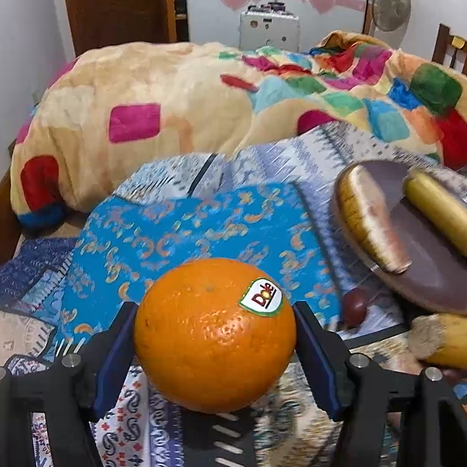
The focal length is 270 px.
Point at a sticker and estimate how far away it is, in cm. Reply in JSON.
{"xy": [260, 299], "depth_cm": 9.3}
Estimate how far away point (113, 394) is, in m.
0.073
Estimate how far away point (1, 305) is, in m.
0.273
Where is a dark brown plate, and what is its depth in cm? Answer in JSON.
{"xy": [441, 281], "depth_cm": 16.4}
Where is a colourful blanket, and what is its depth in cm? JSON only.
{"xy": [123, 107], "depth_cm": 42.4}
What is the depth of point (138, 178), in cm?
37.0
